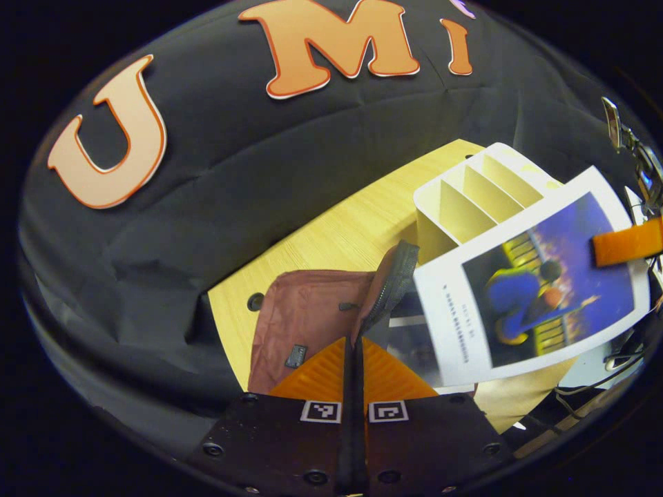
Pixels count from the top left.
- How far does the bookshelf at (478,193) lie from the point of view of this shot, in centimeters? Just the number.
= 35.4
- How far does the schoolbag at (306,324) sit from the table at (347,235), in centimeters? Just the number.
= 28.4
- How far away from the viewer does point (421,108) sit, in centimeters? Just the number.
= 44.8
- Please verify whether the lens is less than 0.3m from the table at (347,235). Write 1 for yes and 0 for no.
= 0
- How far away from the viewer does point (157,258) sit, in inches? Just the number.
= 14.0
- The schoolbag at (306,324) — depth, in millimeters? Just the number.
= 318
